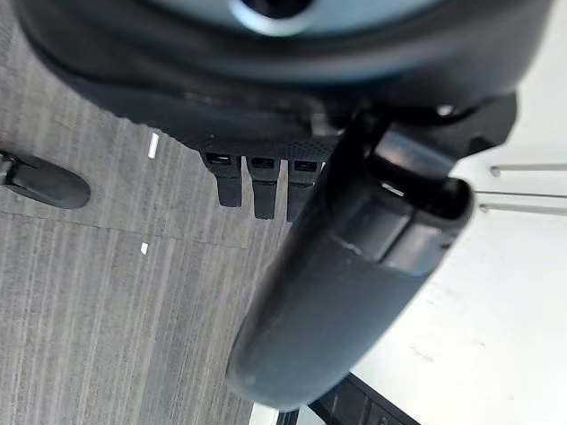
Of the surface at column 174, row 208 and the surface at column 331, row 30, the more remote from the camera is the surface at column 174, row 208.
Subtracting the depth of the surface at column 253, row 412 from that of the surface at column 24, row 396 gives -352 millimeters.
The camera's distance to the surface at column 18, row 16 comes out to 49 millimeters.
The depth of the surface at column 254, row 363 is 60 millimeters.
